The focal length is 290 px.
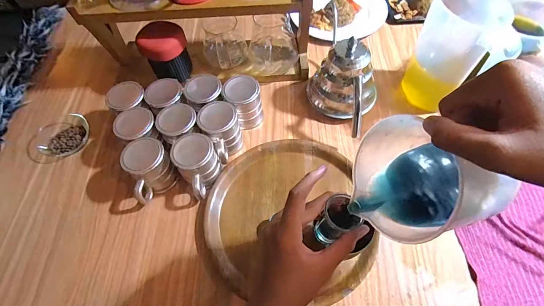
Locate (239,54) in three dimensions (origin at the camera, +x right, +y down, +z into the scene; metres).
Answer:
(-0.075, -0.226, 0.667)

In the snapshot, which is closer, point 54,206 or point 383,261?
point 383,261

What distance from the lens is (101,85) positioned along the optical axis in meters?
0.683

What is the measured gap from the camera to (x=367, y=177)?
1.057 feet

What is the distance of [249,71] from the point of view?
649 millimetres

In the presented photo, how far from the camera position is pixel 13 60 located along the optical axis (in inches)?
26.53

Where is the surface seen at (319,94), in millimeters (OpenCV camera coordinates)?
(97, -119, 592)

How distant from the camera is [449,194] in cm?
35.8

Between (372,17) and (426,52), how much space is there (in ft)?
0.829

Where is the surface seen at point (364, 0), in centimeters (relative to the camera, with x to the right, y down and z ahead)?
(24.8, -40.9, 77.8)

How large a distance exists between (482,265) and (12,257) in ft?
2.544

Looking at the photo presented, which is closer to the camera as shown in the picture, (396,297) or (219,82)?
(396,297)

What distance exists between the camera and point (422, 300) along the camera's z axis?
438 mm

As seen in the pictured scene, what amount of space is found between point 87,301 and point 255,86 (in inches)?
18.10

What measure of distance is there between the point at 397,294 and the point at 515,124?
1.145 feet

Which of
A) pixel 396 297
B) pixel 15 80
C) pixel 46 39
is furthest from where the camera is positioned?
pixel 46 39

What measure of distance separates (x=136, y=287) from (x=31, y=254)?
202 mm

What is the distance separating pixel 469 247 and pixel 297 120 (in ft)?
1.231

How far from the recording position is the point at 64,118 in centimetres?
63.4

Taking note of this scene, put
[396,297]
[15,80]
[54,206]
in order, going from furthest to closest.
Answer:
[15,80] → [54,206] → [396,297]

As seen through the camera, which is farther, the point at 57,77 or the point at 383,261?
the point at 57,77

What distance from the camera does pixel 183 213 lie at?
0.523 metres

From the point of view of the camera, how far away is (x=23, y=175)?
22.45 inches
